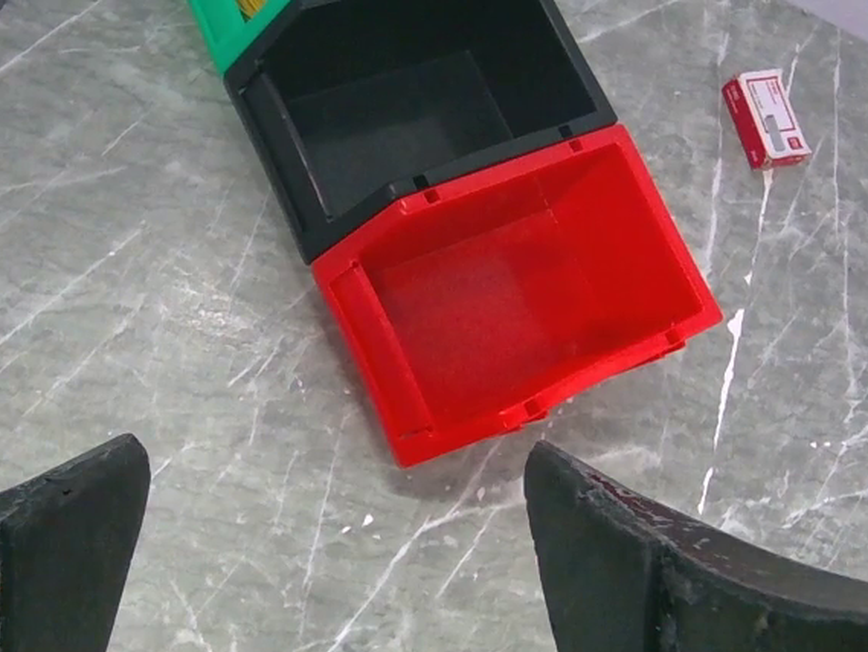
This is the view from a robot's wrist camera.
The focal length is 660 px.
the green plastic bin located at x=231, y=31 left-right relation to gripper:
Left.
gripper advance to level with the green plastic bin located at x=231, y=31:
297 mm.
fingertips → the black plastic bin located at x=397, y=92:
337 mm.
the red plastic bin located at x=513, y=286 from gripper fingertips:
284 mm.
